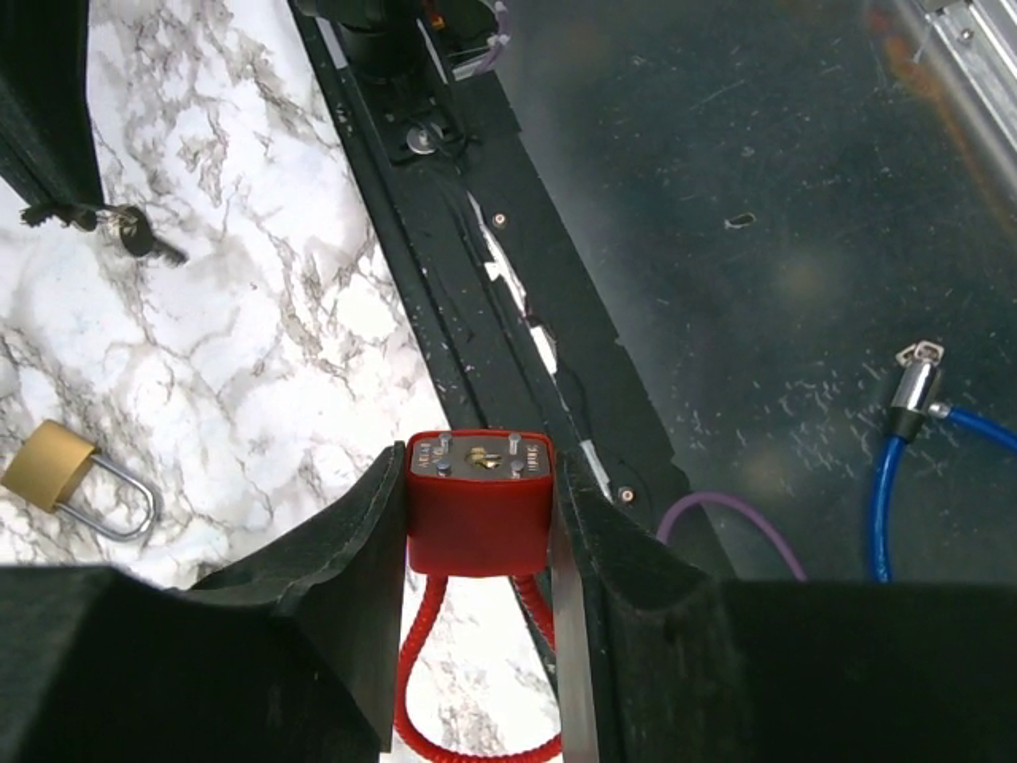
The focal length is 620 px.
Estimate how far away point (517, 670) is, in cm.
44.0
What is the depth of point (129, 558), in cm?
45.6
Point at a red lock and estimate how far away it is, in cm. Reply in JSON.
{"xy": [479, 484], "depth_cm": 13.1}
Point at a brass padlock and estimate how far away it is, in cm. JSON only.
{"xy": [54, 460], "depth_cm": 45.6}
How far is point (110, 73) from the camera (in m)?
0.544
